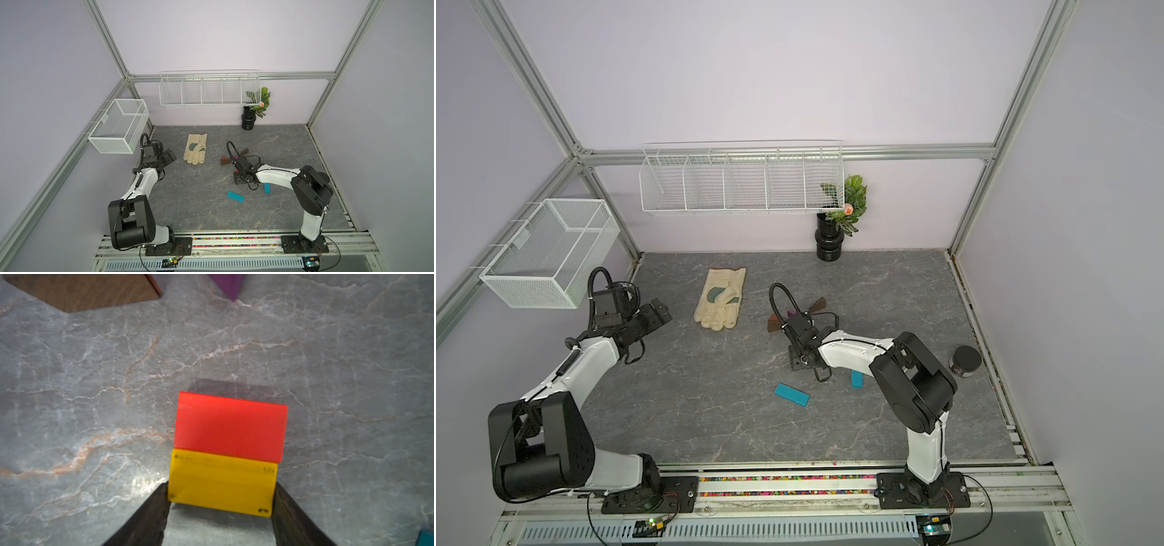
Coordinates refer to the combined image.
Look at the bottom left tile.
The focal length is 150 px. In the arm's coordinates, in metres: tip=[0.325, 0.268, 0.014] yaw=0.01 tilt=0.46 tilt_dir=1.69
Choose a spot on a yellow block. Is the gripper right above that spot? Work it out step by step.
Yellow block: at (222, 481)
Where the gripper would land: (218, 494)
Gap right in the picture ≈ 0.003 m
Gap up in the picture ≈ 0.014 m
Picture right, in the arm's axes = (cos(yaw), sin(yaw)) = (cos(0.01), sin(0.01)) = (1.000, 0.010)
Picture up, in the arm's axes = (-sin(yaw), cos(yaw)) = (-0.010, 1.000)
Move = gap right × picture right + gap up × picture up = 0.003 × (1.000, 0.010) + 0.014 × (-0.010, 1.000) = (0.003, 0.014) m
New position = tip + move = (0.325, 0.268) + (0.003, 0.014) = (0.328, 0.282) m
Length of the move = √(0.003² + 0.014²) = 0.014 m
Lined up (within 0.02 m)? 0.014 < 0.02, so yes
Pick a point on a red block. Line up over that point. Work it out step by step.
Red block: at (231, 426)
Where the gripper would land: (218, 494)
Gap right in the picture ≈ 0.007 m
Gap up in the picture ≈ 0.042 m
Picture right, in the arm's axes = (cos(yaw), sin(yaw)) = (cos(0.01), sin(0.01)) = (1.000, 0.010)
Picture up, in the arm's axes = (-sin(yaw), cos(yaw)) = (-0.010, 1.000)
Move = gap right × picture right + gap up × picture up = 0.007 × (1.000, 0.010) + 0.042 × (-0.010, 1.000) = (0.007, 0.042) m
New position = tip + move = (0.325, 0.268) + (0.007, 0.042) = (0.332, 0.310) m
Length of the move = √(0.007² + 0.042²) = 0.043 m
Lined up before the move (within 0.02 m)? 0.043 ≥ 0.02, so no
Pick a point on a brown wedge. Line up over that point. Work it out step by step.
Brown wedge: at (82, 289)
Where the gripper would land: (218, 494)
Gap right in the picture ≈ -0.076 m
Gap up in the picture ≈ 0.111 m
Picture right, in the arm's axes = (cos(yaw), sin(yaw)) = (cos(0.01), sin(0.01)) = (1.000, 0.010)
Picture up, in the arm's axes = (-sin(yaw), cos(yaw)) = (-0.010, 1.000)
Move = gap right × picture right + gap up × picture up = -0.076 × (1.000, 0.010) + 0.111 × (-0.010, 1.000) = (-0.077, 0.110) m
New position = tip + move = (0.325, 0.268) + (-0.077, 0.110) = (0.248, 0.378) m
Length of the move = √((-0.077)² + 0.110²) = 0.134 m
Lined up before the move (within 0.02 m)? 0.134 ≥ 0.02, so no
